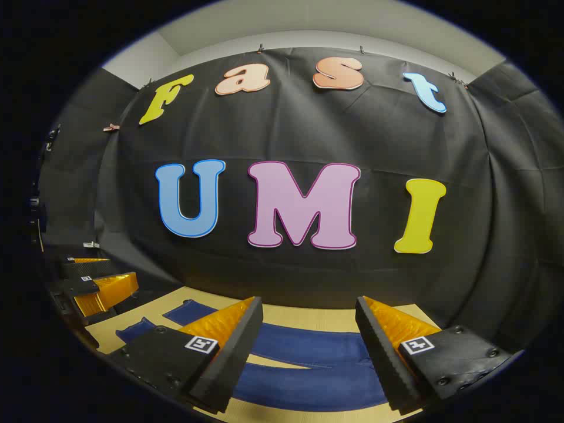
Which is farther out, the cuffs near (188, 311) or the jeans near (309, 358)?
The cuffs lies farther out.

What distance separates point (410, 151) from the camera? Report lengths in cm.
The depth is 48.3 cm.

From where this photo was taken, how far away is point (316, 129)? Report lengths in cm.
Approximately 54.0 cm.

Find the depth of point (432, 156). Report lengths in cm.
It's 46.5 cm away.

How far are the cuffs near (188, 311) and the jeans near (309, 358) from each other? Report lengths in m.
Around 0.470 m.

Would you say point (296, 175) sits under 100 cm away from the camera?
yes

